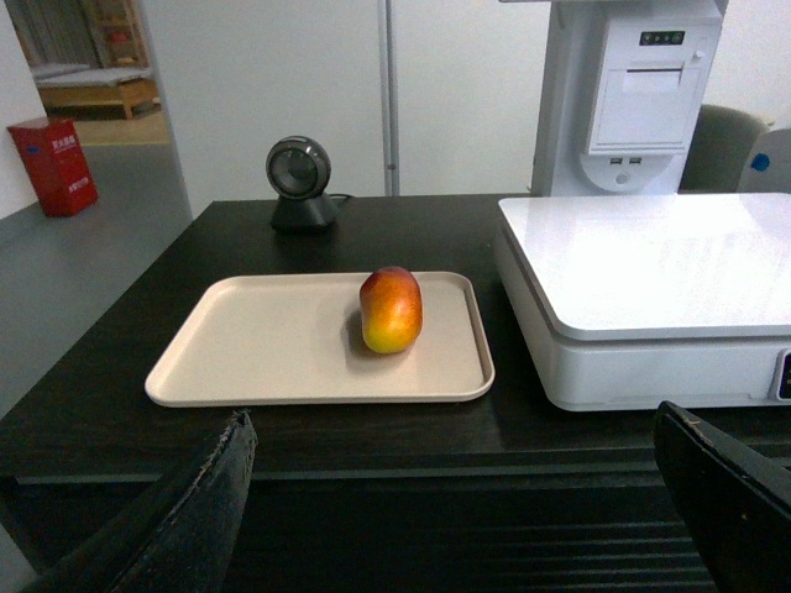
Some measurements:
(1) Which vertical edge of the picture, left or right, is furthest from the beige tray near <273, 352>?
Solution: right
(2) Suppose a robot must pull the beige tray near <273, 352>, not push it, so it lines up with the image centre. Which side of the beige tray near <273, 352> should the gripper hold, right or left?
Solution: right
